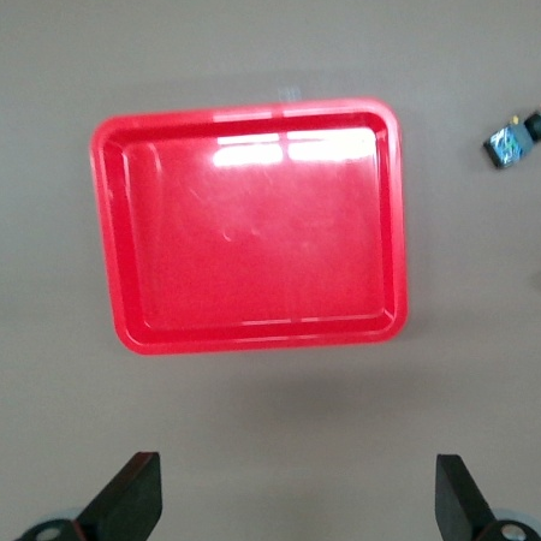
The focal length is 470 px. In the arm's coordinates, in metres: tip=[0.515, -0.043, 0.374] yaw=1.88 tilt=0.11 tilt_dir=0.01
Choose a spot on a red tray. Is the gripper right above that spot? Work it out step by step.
Red tray: at (251, 219)
Spot straight below the gripper: (331, 278)
Offset right in the image ≈ -0.089 m
Offset up in the image ≈ 0.069 m
Image right, in the arm's axes = (cos(yaw), sin(yaw)) = (cos(1.88), sin(1.88)) = (-0.304, 0.953)
Image up, in the arm's axes = (-sin(yaw), cos(yaw)) = (-0.953, -0.304)
Move = offset right * image right + offset up * image up = -0.089 * (-0.304, 0.953) + 0.069 * (-0.953, -0.304) = (-0.039, -0.106) m
Target = tip + move = (0.515, -0.043) + (-0.039, -0.106) = (0.476, -0.149) m
Length of the move = sqrt((-0.039)^2 + (-0.106)^2) = 0.113 m
Lined up (within 0.02 m)? 0.113 >= 0.02, so no
